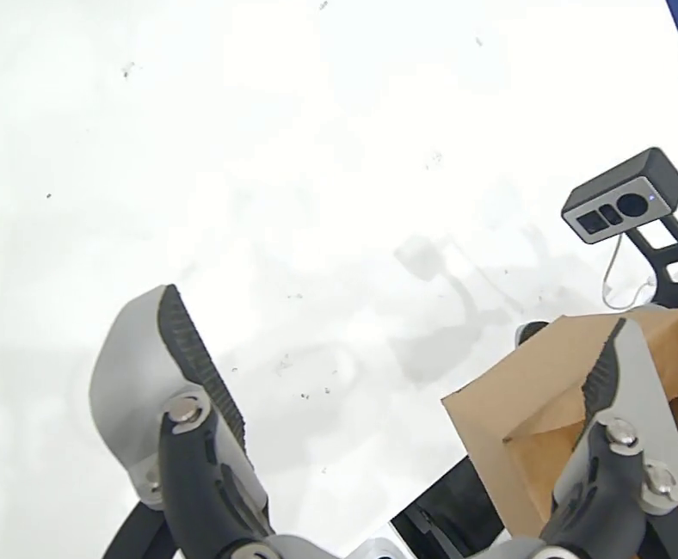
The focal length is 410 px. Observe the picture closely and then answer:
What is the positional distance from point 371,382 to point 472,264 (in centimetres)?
15.9

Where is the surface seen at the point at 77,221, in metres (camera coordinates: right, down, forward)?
(-0.195, -0.043, 0.335)

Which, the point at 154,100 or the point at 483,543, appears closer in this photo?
the point at 154,100

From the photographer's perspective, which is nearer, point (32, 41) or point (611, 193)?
point (611, 193)

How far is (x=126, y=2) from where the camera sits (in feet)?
1.110

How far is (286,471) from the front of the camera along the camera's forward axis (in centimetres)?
36.2

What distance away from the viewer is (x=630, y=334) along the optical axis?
10.7 centimetres

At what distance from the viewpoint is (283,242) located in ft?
1.220

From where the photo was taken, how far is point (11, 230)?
0.324m

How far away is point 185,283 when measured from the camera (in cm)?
35.1

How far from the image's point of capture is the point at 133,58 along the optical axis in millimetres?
342

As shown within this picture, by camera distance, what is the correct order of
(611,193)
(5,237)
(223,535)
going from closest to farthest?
(223,535) → (611,193) → (5,237)

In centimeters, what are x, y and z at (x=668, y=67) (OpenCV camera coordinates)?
(41.9, -27.6, 47.2)

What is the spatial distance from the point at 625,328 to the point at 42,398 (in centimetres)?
37.8

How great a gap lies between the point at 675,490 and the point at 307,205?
0.338 m

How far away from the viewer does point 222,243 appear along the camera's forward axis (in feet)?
1.179

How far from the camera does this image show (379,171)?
0.393 metres

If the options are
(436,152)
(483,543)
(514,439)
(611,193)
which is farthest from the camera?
(483,543)

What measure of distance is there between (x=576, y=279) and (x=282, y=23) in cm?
39.5

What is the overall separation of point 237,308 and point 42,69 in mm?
222

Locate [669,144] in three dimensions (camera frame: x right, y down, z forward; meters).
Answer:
(0.422, -0.178, 0.473)

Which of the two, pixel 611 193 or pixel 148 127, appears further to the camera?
pixel 148 127

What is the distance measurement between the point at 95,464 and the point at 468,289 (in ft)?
1.170
